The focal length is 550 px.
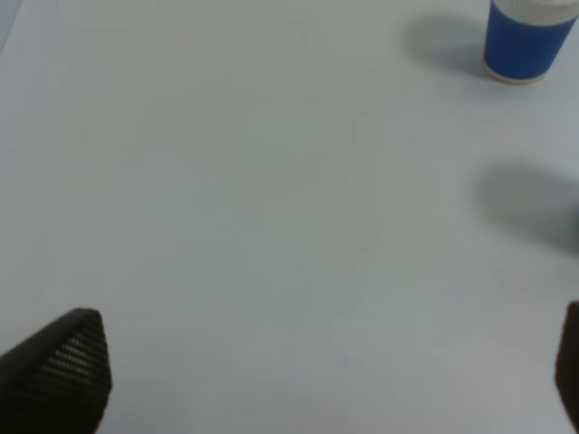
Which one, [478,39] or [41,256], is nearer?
[41,256]

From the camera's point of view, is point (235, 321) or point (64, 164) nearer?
point (235, 321)

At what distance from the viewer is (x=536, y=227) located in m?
0.366

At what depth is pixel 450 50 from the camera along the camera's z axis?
470mm

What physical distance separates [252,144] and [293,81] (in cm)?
7.4

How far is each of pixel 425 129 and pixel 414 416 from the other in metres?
0.216

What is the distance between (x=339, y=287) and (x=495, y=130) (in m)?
0.177

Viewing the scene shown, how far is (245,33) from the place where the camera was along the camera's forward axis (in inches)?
19.85

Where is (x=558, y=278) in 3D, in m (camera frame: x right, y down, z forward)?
(0.167, 0.040, 0.343)

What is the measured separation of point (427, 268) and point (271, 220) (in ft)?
0.363

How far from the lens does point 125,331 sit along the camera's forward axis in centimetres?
34.7

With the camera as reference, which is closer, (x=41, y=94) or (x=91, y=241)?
(x=91, y=241)

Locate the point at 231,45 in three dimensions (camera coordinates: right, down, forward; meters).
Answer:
(-0.052, -0.152, 0.498)

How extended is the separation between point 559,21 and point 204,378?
1.081 ft

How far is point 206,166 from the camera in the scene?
42.2 cm

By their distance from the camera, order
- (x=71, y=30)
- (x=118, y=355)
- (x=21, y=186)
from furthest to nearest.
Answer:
(x=71, y=30) > (x=21, y=186) > (x=118, y=355)

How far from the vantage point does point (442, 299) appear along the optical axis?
34.1 cm

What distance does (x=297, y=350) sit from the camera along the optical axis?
329 millimetres

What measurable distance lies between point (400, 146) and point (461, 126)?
0.166 feet

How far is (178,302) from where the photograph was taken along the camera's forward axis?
1.167ft

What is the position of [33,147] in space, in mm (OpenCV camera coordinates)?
(-207, -54, 451)

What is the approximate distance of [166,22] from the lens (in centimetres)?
52.6

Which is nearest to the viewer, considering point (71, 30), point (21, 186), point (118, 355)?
point (118, 355)
